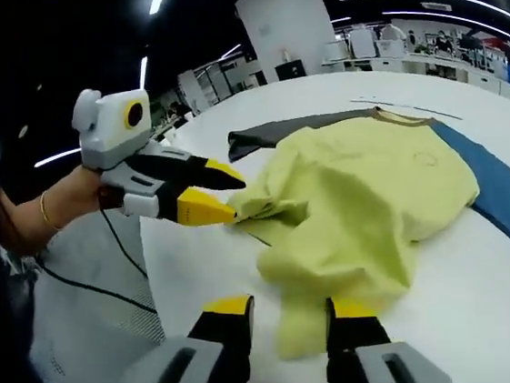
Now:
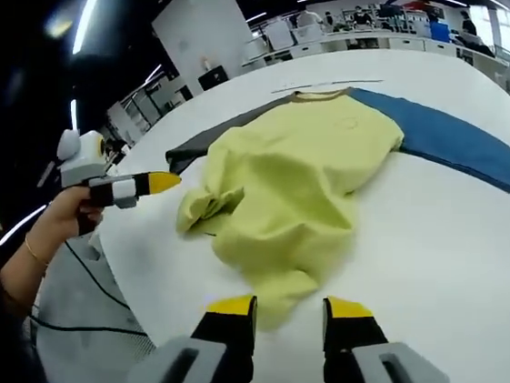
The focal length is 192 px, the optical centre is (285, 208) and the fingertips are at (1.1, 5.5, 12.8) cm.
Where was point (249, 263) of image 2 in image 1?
[291, 291]
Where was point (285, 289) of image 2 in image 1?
[318, 327]
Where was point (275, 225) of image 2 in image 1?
[333, 260]
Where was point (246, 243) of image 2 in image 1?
[297, 272]
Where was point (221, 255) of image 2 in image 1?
[263, 272]
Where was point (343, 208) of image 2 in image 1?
[407, 261]
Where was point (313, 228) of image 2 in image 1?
[371, 277]
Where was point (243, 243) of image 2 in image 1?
[293, 270]
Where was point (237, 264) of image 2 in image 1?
[278, 287]
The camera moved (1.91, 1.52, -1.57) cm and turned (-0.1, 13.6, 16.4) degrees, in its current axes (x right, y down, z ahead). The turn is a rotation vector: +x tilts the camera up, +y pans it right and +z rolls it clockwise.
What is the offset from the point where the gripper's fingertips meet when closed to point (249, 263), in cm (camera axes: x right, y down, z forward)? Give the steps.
Match in image 1: (291, 291)
Lens distortion: too large to triangulate
Depth by eye ≈ 14.2 cm
Right of the camera ≈ -2.8 cm
Down from the camera ≈ 4.3 cm
Offset = (right, down, depth) − fingertips = (-2.8, 4.3, 14.2) − (1.1, 5.5, 12.8) = (-3.9, -1.2, 1.4) cm
Would closing now pinch that exact spot? maybe
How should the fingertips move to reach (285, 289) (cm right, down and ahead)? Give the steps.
Match in image 1: (318, 327)
Lens distortion: too large to triangulate
Depth by eye ≈ 12.9 cm
Right of the camera ≈ -0.1 cm
Down from the camera ≈ 5.8 cm
Offset = (right, down, depth) − fingertips = (-0.1, 5.8, 12.9) − (1.1, 5.5, 12.8) = (-1.2, 0.3, 0.1) cm
Would closing now pinch that exact spot? yes
